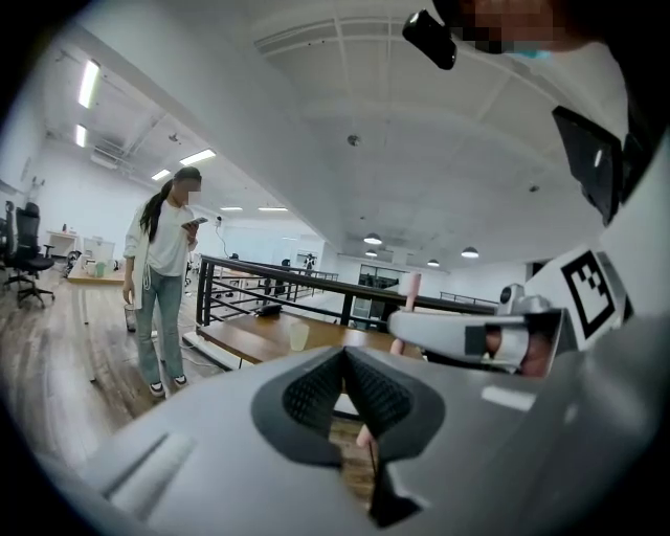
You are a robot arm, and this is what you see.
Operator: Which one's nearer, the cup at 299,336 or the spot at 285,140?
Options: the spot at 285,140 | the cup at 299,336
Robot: the cup at 299,336
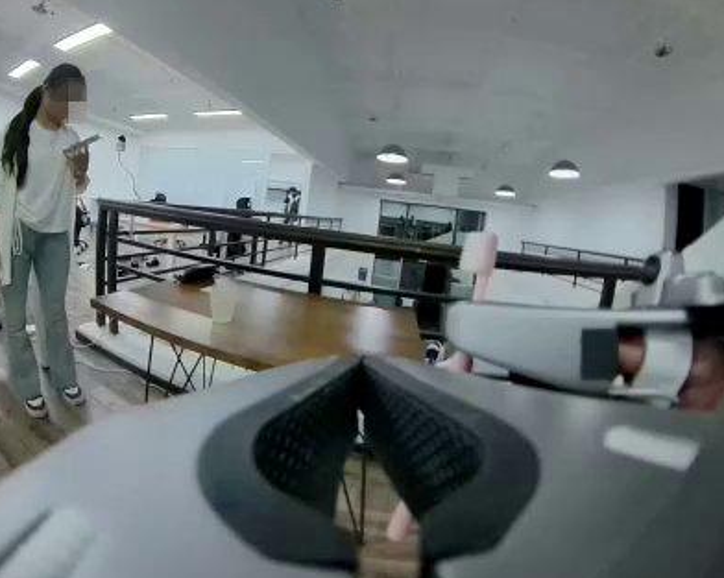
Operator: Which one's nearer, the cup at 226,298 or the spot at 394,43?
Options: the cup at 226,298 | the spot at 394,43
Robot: the cup at 226,298
